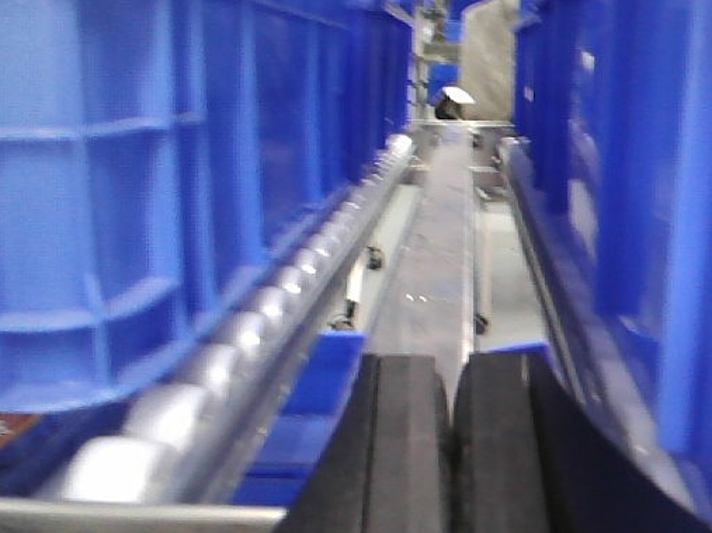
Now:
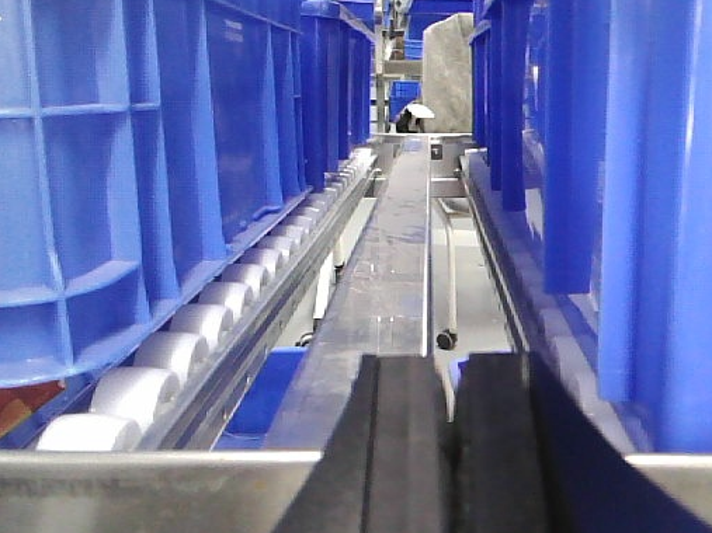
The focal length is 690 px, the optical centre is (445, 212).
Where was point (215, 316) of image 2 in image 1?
[252, 324]
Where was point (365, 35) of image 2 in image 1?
[408, 24]
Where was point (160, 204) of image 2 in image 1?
[202, 216]
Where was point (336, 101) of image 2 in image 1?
[377, 93]
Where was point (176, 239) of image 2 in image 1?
[217, 248]
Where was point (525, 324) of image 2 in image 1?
[569, 340]
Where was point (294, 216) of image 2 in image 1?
[331, 213]
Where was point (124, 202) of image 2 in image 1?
[165, 219]
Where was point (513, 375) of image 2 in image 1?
on the gripper
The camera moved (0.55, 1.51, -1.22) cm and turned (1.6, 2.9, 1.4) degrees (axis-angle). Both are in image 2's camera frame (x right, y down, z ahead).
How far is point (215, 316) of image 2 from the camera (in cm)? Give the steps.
In image 1: (252, 324)
Lens distortion: small
With the camera's turn undone = (252, 324) rotated by (-1.6, -2.9, -1.4) degrees = (216, 351)
Parallax in y = 351 - 316 = 35 px
Pixels from centre = 351 - 212 = 139 px
Depth = (focal length * move down - pixels from centre * move ahead) / parallax = (690 * 1.51 - 139 * (-1.22)) / 35 = (1041.9 - (-169.58)) / 35 = 1211.48 / 35 = 34.6 cm
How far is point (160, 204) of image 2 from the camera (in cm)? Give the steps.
In image 1: (202, 216)
Lens distortion: small
With the camera's turn undone = (202, 216) rotated by (-1.6, -2.9, -1.4) degrees = (162, 242)
Parallax in y = 242 - 204 = 38 px
Pixels from centre = 242 - 212 = 30 px
Depth = (focal length * move down - pixels from centre * move ahead) / parallax = (690 * 1.51 - 30 * (-1.22)) / 38 = (1041.9 - (-36.6)) / 38 = 1078.5 / 38 = 28.4 cm
